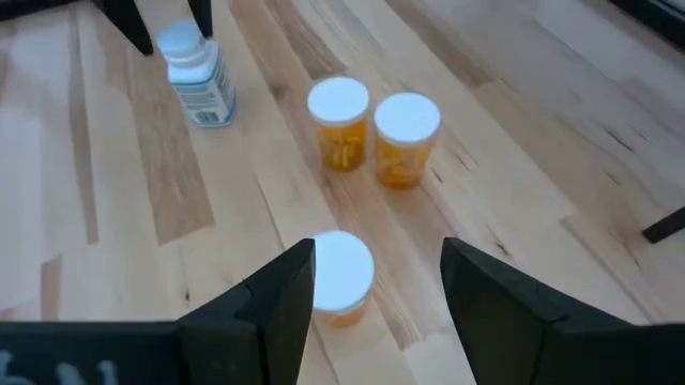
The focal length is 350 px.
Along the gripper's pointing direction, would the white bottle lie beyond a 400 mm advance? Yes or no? no
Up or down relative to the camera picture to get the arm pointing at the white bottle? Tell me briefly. Head up to aim at the white bottle.
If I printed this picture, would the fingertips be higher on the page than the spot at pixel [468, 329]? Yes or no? Yes.
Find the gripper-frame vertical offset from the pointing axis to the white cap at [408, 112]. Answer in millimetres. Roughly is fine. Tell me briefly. You'd move 24 mm up.
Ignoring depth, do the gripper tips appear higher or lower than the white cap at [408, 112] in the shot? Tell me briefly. In the shot, the gripper tips appear lower than the white cap at [408, 112].
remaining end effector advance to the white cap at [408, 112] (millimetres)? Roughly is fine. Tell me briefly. Roughly 152 mm.
